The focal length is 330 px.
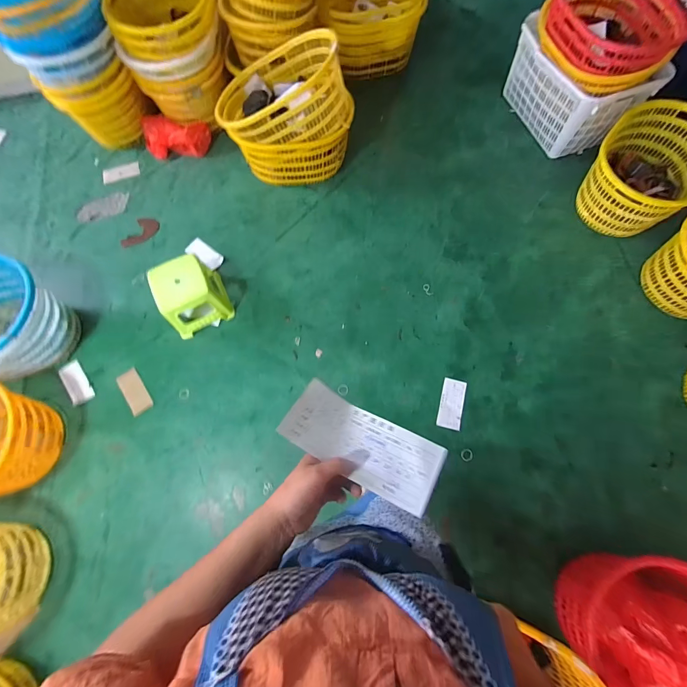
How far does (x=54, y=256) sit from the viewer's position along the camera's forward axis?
5.505 feet

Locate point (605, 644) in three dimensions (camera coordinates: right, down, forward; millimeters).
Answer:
(813, 935, 1014)

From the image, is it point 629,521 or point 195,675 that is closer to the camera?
point 195,675

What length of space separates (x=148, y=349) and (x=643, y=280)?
7.642ft

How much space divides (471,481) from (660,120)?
188.3 cm

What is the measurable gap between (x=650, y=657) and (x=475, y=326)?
111.6 cm

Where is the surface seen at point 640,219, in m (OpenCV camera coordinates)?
(1.288, -0.539, 1.442)

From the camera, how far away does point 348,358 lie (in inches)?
59.04

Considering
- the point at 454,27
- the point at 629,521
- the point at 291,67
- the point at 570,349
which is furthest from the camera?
the point at 454,27

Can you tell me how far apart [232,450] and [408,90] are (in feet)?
7.359

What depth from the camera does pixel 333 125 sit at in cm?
152.5

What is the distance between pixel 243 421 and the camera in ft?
4.597

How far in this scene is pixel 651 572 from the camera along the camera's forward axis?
104.5cm

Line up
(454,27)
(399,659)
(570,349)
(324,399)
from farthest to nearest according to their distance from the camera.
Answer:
(454,27) → (570,349) → (324,399) → (399,659)

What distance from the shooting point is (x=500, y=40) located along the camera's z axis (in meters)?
1.984

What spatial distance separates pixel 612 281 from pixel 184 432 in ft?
6.843

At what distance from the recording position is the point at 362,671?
0.216 m

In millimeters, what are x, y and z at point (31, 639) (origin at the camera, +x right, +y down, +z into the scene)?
(-1123, 1067, 1166)

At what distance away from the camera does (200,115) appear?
1749mm

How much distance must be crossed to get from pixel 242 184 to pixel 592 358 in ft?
6.295

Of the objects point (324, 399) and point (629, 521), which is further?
point (629, 521)

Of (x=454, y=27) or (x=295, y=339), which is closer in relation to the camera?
(x=295, y=339)

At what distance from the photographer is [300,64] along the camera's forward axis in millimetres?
1584
